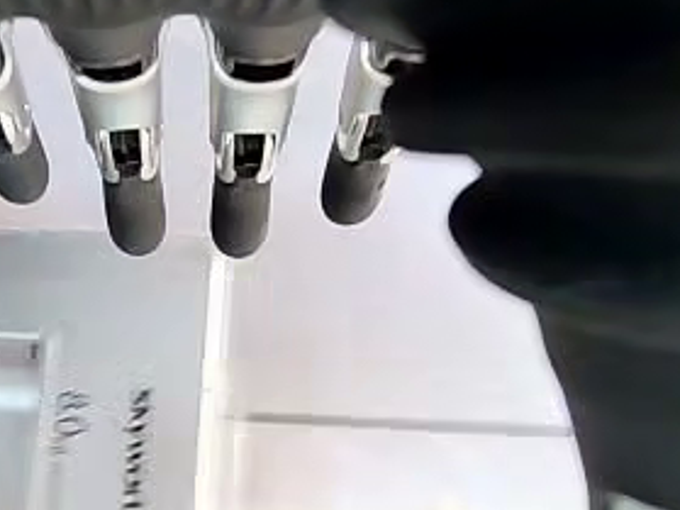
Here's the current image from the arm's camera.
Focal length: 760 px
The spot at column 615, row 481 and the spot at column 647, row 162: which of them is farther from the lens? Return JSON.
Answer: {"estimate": "spot at column 615, row 481"}
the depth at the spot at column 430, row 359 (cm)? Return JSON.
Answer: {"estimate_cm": 83.3}
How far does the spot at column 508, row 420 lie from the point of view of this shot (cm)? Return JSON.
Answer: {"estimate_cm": 82.7}
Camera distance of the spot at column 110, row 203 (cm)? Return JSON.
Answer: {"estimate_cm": 17.6}
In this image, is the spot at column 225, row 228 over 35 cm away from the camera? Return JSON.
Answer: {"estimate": false}
